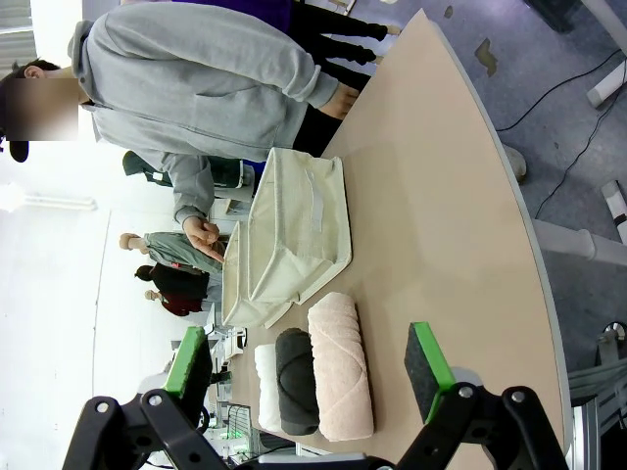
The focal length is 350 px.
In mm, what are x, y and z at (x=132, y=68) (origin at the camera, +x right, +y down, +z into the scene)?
(-358, -342, 577)

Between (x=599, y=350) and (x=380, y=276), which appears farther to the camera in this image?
(x=599, y=350)

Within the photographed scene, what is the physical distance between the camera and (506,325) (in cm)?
28.4

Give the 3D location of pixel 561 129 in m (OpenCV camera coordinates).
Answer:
(0.870, -0.394, 0.991)

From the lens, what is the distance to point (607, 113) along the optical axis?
807mm

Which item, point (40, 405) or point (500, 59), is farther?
point (40, 405)

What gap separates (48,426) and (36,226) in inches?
110.15

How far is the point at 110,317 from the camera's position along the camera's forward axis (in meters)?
3.938

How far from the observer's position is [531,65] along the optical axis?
3.589ft

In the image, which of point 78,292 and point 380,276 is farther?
point 78,292

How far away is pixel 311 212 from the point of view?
0.579 metres

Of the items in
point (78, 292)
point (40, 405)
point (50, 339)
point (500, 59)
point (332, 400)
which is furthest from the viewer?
point (78, 292)

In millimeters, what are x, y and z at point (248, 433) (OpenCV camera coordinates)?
(-446, 1293, 2130)

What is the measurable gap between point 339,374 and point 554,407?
0.989 feet

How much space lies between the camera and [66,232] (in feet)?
13.879

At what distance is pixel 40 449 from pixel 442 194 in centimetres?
476.9

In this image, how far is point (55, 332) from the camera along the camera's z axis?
11.503 ft

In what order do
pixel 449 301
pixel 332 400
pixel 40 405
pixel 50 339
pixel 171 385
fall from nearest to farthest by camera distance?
pixel 171 385
pixel 449 301
pixel 332 400
pixel 40 405
pixel 50 339

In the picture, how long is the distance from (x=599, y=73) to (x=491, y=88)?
21.44 inches

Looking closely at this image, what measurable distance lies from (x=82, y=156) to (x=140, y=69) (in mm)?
4219

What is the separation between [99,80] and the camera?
604mm

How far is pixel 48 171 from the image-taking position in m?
3.836

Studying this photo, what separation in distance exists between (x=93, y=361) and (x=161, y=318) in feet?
3.525
